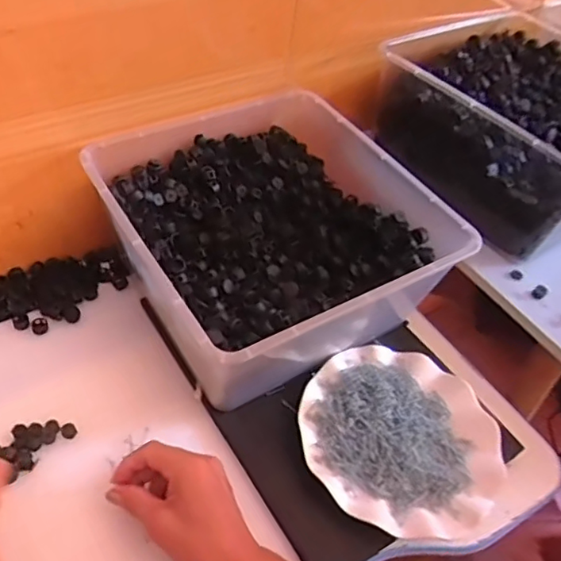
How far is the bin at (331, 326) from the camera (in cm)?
61.8
